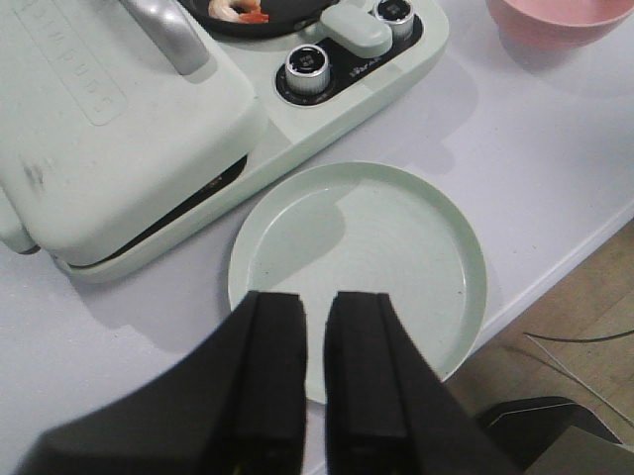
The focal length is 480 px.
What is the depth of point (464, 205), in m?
0.393
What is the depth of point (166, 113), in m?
0.301
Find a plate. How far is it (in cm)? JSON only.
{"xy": [362, 227], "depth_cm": 38.1}
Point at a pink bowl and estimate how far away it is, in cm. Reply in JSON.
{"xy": [542, 24], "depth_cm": 40.0}
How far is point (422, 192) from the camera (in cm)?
38.2
